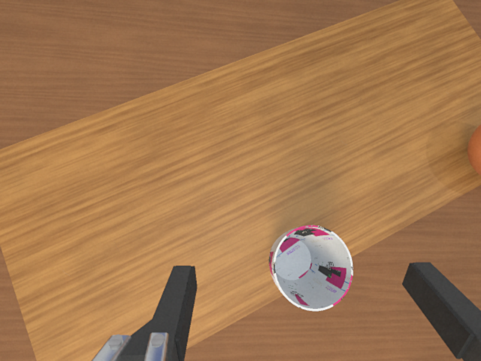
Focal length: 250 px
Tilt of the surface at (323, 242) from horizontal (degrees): 81
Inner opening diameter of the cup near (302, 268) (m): 0.06
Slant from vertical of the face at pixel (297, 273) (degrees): 90
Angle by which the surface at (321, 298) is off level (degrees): 85
